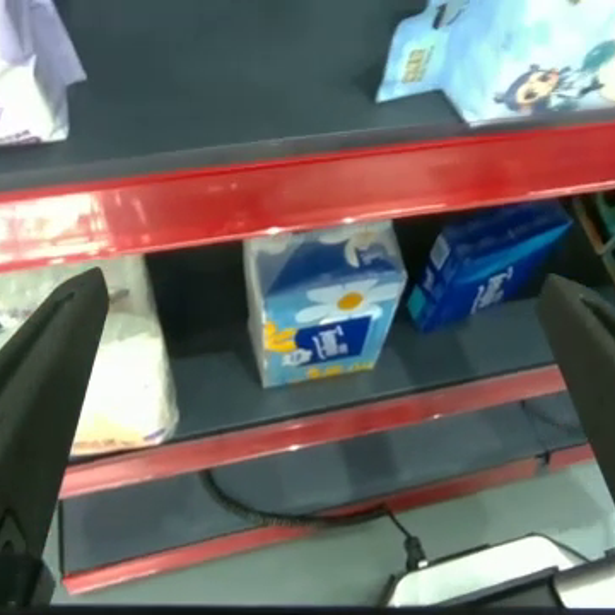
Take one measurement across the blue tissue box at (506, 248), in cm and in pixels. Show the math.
Physical size: about 18.7 cm
Opposite edges: (413, 289), (570, 221)
Apparent size = sqrt((570 - 413)^2 + (289 - 221)^2) = 171 px
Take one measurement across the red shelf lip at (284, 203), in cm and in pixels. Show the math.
Physical size: about 3.7 cm
Opposite edges: (279, 161), (288, 229)
Apparent size = sqrt((288 - 279)^2 + (229 - 161)^2) = 69 px
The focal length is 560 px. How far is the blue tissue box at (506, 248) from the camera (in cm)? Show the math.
Depth = focal length * physical size / apparent size = 560 * 18.7 / 171 = 61.2 cm
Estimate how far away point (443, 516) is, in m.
1.108
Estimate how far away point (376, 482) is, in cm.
104.5
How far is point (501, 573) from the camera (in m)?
0.854
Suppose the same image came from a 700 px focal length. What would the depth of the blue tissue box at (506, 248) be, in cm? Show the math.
Depth = focal length * physical size / apparent size = 700 * 18.7 / 171 = 76.5 cm
